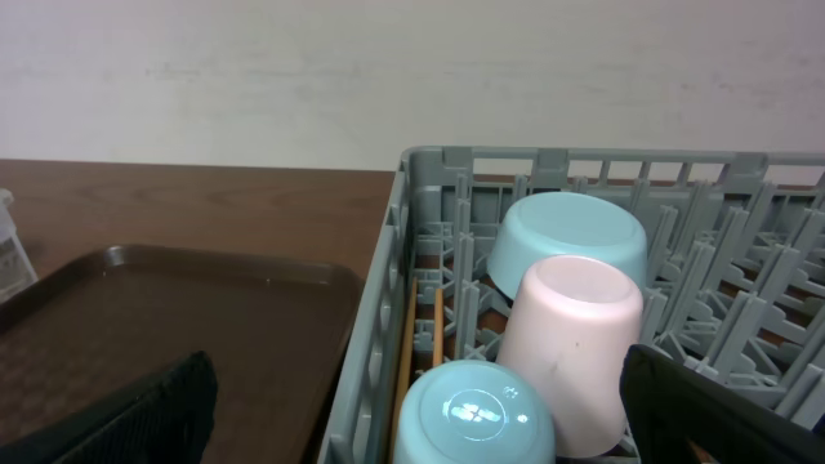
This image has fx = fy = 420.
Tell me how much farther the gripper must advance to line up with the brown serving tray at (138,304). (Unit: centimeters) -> 23.3 centimeters.
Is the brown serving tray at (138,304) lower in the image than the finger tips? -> No.
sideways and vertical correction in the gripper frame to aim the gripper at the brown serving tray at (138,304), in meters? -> 0.240 meters to the left; 0.142 meters down.
